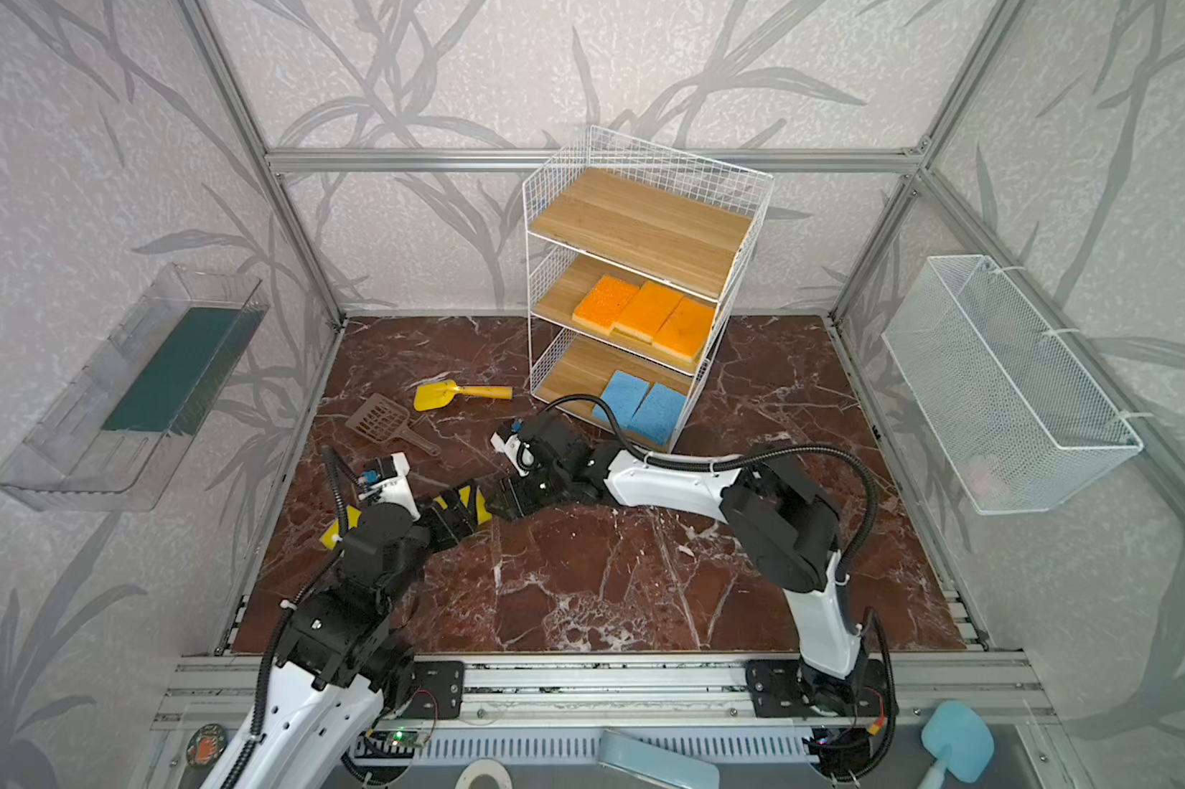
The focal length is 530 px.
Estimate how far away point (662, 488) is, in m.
0.607
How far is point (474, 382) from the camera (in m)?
1.120
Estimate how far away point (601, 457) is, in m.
0.694
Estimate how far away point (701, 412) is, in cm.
106.7
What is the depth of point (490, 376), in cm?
112.4
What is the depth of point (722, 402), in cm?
108.2
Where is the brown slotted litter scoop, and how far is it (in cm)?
(379, 417), 105.4 cm
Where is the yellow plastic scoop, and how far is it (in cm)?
(434, 394), 107.7 cm
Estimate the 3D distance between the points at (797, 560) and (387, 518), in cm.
42.1
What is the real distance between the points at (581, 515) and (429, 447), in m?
0.311
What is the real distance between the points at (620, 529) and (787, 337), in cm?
61.0
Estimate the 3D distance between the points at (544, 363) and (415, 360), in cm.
29.6
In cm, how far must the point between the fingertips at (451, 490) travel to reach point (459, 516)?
9.8
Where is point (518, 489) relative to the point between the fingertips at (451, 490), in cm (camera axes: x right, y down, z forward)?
9.5, 0.5, 2.5
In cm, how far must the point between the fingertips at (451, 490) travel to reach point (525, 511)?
11.3
